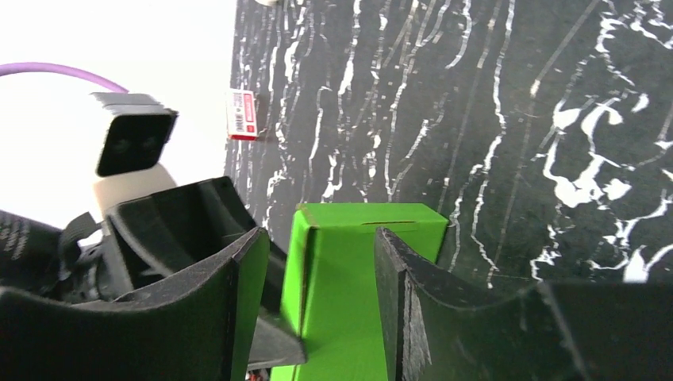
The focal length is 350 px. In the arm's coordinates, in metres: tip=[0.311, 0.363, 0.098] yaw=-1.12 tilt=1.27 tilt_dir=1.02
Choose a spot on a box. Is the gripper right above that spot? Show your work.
Box: at (330, 299)
Spot straight below the gripper: (356, 233)
Error right in the image ≈ -0.017 m
Error up in the image ≈ -0.032 m
Image right, in the arm's axes = (cos(yaw), sin(yaw)) = (cos(-1.12), sin(-1.12)) = (0.436, -0.900)
Image up, in the arm's axes = (-sin(yaw), cos(yaw)) = (0.900, 0.436)
Move = error right * image right + error up * image up = -0.017 * (0.436, -0.900) + (-0.032) * (0.900, 0.436) = (-0.036, 0.001) m
Goal = tip + move = (0.311, 0.363) + (-0.036, 0.001) = (0.275, 0.364) m
Distance to move = sqrt((-0.036)^2 + 0.001^2) = 0.036 m
Lined up (within 0.02 m)? 0.036 >= 0.02, so no
